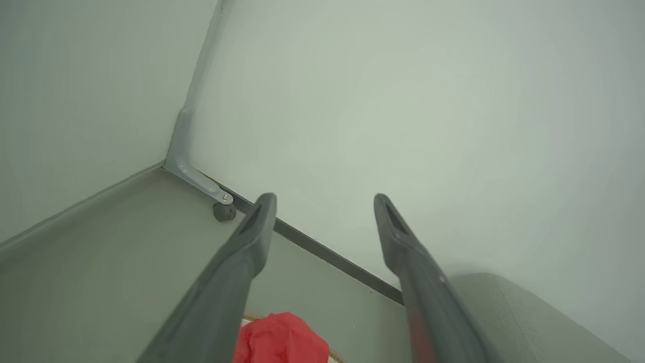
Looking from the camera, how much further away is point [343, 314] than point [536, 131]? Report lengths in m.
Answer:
Around 0.167 m
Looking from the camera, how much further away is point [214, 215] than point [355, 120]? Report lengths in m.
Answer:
Around 0.113 m
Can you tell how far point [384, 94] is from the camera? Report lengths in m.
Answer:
Around 0.535 m
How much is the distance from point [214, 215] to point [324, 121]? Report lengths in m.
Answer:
Around 0.404 m
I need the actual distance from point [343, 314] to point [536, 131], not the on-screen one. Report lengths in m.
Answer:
Around 0.650 m
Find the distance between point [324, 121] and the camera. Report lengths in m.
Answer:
Around 0.585 m
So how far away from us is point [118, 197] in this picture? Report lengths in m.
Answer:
Around 0.555 m
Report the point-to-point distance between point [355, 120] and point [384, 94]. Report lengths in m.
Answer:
Around 0.085 m
